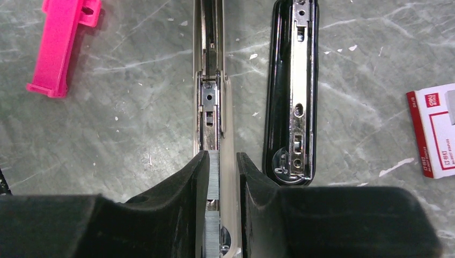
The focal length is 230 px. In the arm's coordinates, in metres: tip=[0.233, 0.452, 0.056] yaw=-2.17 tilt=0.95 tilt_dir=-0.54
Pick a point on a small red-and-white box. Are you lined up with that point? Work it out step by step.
Small red-and-white box: pixel (432, 100)
Going straight down, the gripper lands at: (229, 154)
Gap right in the image: about 0.155 m
Gap up in the image: about 0.041 m
Image right, in the arm's axes = (cos(yaw), sin(yaw)) = (cos(-2.17), sin(-2.17)) = (-0.564, -0.826)
Image up, in the arm's axes = (-sin(yaw), cos(yaw)) = (0.826, -0.564)
Move = gap right * image right + gap up * image up = 0.155 * (-0.564, -0.826) + 0.041 * (0.826, -0.564) = (-0.054, -0.151) m
Goal = tip + move = (0.233, 0.452) + (-0.054, -0.151) = (0.179, 0.301) m
Length of the move = sqrt((-0.054)^2 + (-0.151)^2) = 0.160 m
Lined up (within 0.02 m)? 0.160 >= 0.02, so no
